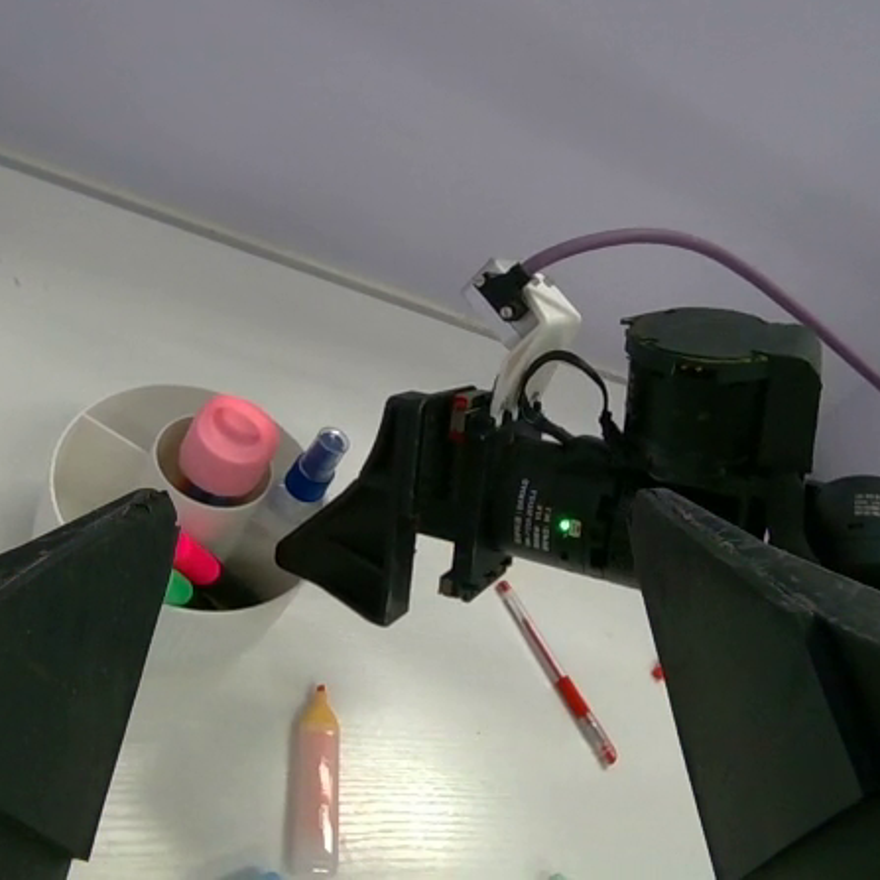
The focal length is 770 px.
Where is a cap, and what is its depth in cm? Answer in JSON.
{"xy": [231, 441], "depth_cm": 35.8}
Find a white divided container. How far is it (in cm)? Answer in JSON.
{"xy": [103, 461], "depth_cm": 40.4}
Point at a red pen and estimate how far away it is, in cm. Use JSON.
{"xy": [558, 678], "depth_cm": 55.7}
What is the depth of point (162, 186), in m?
0.715
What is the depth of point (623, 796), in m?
0.521
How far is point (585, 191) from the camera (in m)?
0.770
